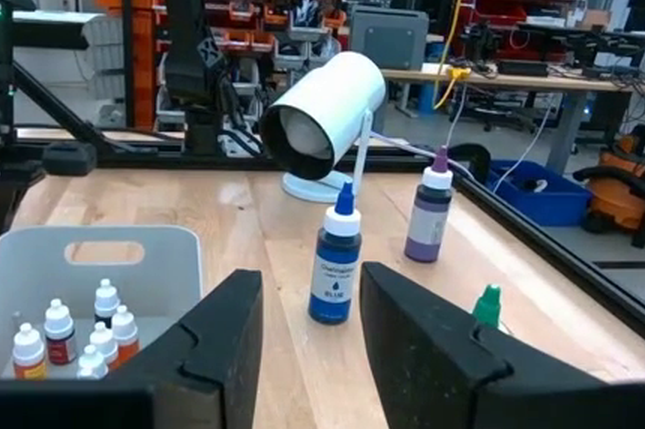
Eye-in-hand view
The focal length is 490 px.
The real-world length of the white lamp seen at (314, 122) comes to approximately 18.0 centimetres.
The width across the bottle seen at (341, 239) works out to 3.0 centimetres.
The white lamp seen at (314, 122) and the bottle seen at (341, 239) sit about 19.7 centimetres from each other.
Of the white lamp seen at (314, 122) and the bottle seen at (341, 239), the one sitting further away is the white lamp.
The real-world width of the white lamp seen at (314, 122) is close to 12.2 centimetres.
